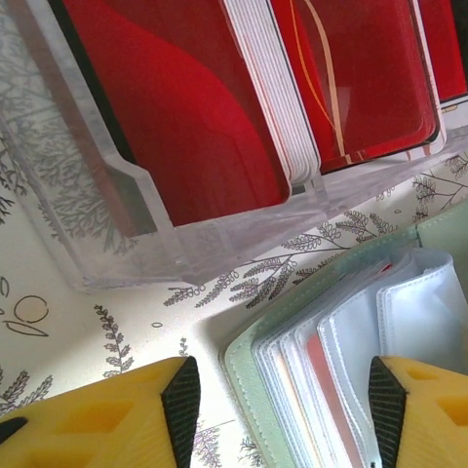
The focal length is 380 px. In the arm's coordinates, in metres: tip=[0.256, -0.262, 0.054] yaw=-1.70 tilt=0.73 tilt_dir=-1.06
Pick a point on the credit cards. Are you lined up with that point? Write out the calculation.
Credit cards: at (186, 107)
Going straight down, the gripper lands at: (213, 334)
Offset right in the picture ≈ -0.027 m
Offset up in the picture ≈ 0.059 m
Picture right, in the arm's axes = (cos(yaw), sin(yaw)) = (cos(-1.70), sin(-1.70)) = (-0.129, -0.992)
Picture up, in the arm's axes = (-sin(yaw), cos(yaw)) = (0.992, -0.129)
Move = offset right · picture right + offset up · picture up = -0.027 · (-0.129, -0.992) + 0.059 · (0.992, -0.129) = (0.062, 0.019) m
Goal = tip + move = (0.256, -0.262) + (0.062, 0.019) = (0.318, -0.243) m
Distance to move = √(0.062² + 0.019²) = 0.065 m
Lined up (within 0.02 m)? 0.065 ≥ 0.02, so no
